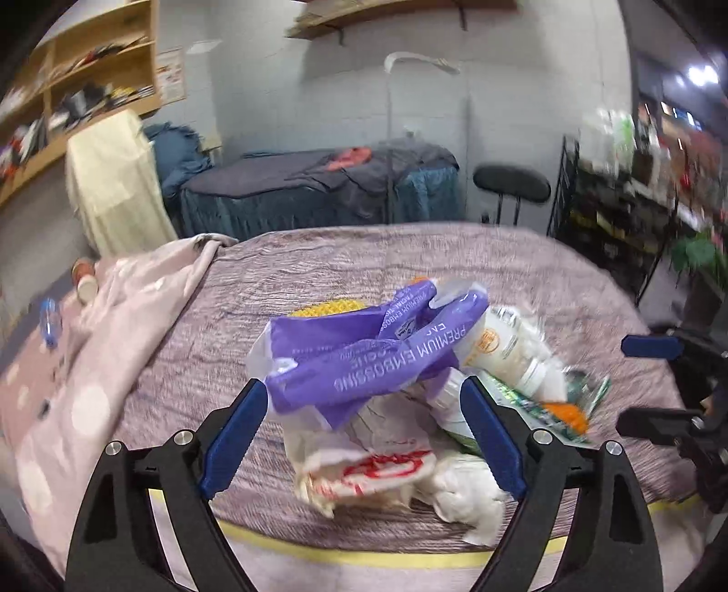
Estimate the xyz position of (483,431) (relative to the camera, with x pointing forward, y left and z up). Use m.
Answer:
(0.086, -0.042, -0.044)

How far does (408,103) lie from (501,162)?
52.7 centimetres

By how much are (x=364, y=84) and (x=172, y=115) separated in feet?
6.07

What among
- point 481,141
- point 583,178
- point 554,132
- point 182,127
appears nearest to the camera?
point 583,178

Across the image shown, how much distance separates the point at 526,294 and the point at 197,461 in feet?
1.11

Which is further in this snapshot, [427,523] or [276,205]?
[276,205]

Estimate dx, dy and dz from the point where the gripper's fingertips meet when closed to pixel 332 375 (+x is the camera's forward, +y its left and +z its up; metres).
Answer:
(-0.006, 0.015, 0.003)

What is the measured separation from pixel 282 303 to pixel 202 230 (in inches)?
56.36

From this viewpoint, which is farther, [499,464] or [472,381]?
[472,381]

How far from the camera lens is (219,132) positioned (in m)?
2.05

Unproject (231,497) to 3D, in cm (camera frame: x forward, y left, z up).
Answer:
(15.5, 10.0, -14.3)

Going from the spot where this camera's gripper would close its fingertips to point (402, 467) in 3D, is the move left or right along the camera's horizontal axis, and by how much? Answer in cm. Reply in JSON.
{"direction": "right", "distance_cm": 2.0}

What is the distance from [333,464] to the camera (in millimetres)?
125

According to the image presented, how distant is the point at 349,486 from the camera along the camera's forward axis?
0.12 m

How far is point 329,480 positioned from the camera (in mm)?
117

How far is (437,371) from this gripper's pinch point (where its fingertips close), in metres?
0.05

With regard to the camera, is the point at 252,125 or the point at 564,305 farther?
the point at 252,125

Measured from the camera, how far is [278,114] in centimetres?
156.7

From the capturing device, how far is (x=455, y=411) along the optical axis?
154 millimetres

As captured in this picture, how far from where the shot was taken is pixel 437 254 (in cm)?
37.0

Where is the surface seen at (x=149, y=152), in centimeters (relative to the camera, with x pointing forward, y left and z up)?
(87.9, 103.4, 73.0)

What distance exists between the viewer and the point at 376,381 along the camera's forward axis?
0.386 ft

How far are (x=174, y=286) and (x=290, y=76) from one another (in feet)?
5.74

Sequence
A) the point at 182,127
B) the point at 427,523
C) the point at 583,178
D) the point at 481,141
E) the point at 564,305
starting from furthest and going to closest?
the point at 182,127, the point at 481,141, the point at 583,178, the point at 564,305, the point at 427,523

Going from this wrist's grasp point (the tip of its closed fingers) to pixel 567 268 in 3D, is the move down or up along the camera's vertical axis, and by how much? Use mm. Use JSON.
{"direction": "up", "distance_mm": 86}

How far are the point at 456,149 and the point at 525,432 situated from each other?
132.4cm

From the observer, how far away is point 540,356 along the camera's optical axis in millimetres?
228
